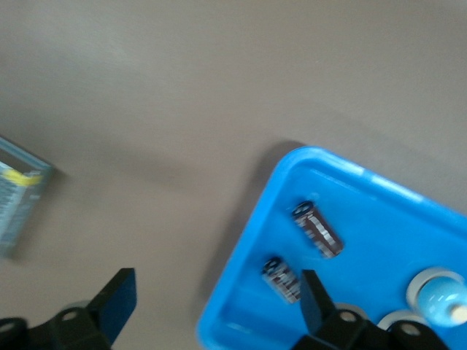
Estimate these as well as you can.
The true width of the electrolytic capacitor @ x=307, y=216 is 2.4 cm.
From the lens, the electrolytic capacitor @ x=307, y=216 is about 29.7 cm away.
